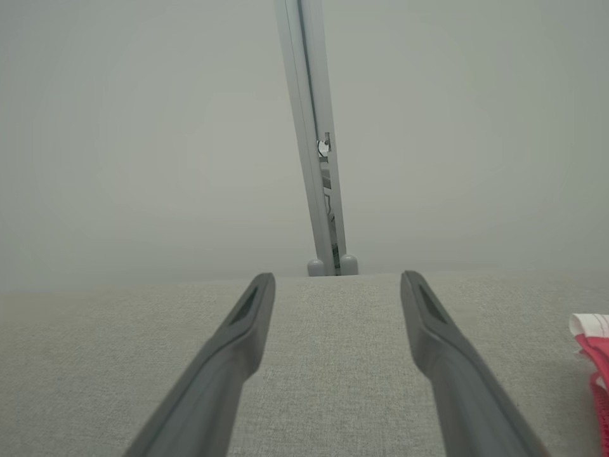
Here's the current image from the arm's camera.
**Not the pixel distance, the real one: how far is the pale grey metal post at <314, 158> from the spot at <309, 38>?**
~19.7 centimetres

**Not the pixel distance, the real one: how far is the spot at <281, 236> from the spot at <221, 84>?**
~30.7 centimetres

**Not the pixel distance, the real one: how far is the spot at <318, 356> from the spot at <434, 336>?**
~20.0 centimetres

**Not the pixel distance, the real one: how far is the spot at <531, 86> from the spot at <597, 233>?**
~31.7 centimetres

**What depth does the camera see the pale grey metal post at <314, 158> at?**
~62.0 centimetres

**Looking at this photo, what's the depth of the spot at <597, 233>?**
~54.9 centimetres

